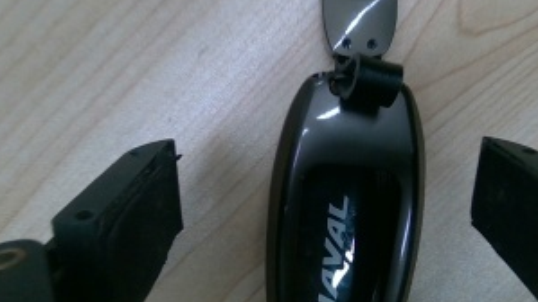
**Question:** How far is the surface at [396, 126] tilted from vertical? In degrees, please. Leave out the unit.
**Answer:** 85

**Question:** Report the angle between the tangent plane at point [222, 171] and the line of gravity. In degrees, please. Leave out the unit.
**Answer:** 90

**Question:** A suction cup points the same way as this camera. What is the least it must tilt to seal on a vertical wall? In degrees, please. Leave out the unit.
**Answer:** 83

